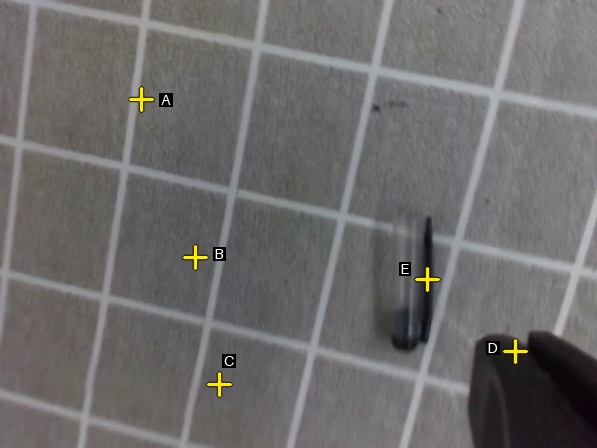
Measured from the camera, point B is 20 cm away.
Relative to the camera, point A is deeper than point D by 10 cm.
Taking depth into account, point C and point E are 9 cm apart.
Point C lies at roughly 21 cm from the camera.
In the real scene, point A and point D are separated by 15 cm, point to point.
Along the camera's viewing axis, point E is 19 cm out.
